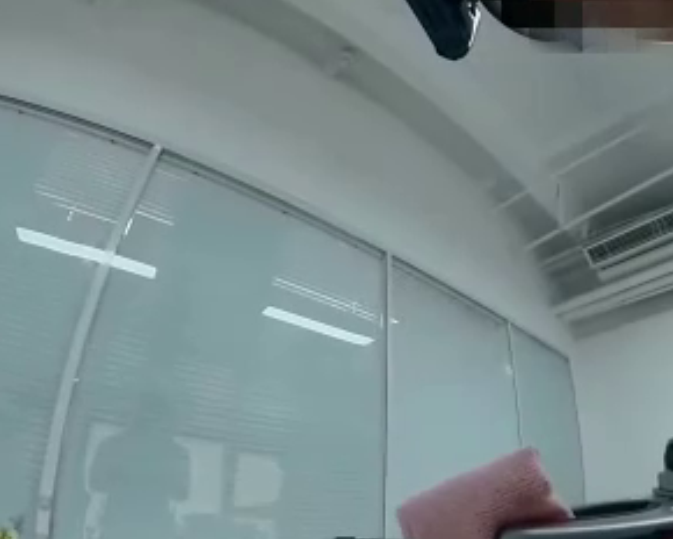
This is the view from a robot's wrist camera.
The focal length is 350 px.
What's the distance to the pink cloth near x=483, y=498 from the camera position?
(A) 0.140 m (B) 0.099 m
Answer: A
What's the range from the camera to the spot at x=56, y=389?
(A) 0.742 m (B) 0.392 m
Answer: A
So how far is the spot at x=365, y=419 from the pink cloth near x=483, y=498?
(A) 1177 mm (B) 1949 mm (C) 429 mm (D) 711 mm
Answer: A
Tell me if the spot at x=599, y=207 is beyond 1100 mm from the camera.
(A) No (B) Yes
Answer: B
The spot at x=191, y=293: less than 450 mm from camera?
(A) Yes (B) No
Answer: B
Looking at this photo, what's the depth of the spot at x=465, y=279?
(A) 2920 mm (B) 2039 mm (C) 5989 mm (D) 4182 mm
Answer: B
